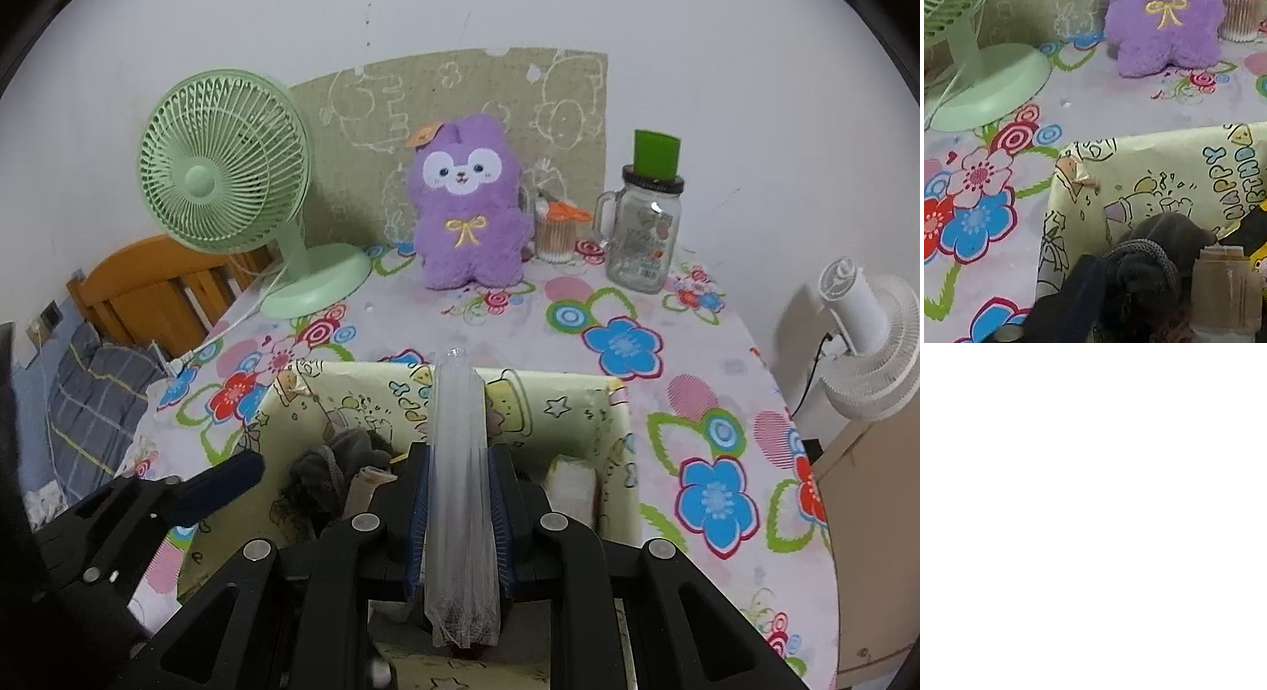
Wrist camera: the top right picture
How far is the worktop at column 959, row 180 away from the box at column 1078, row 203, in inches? 8 inches
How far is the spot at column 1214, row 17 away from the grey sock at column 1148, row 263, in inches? 12 inches
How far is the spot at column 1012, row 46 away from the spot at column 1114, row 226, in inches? 14 inches
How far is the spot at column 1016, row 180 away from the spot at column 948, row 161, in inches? 4 inches
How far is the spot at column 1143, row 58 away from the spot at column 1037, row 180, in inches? 7 inches
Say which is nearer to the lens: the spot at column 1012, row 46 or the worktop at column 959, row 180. the worktop at column 959, row 180
